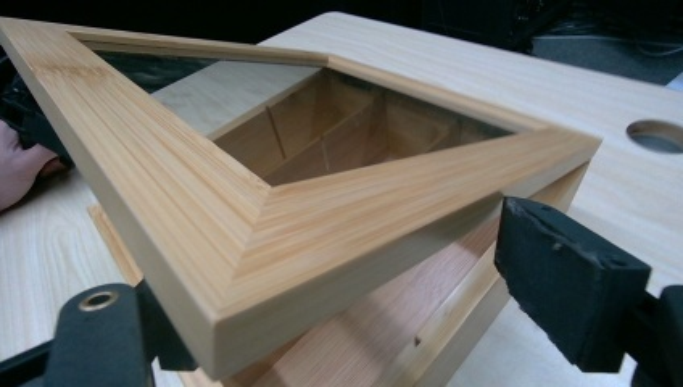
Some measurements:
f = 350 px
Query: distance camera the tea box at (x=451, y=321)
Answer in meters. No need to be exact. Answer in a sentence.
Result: In this image, the depth of the tea box at (x=451, y=321) is roughly 0.15 m.
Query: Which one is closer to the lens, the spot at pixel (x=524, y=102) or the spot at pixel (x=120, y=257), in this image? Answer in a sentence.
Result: Of the spot at pixel (x=524, y=102) and the spot at pixel (x=120, y=257), the one in front from the camera's view is the spot at pixel (x=120, y=257).
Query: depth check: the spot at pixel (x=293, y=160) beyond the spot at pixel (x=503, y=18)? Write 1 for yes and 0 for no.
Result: 0
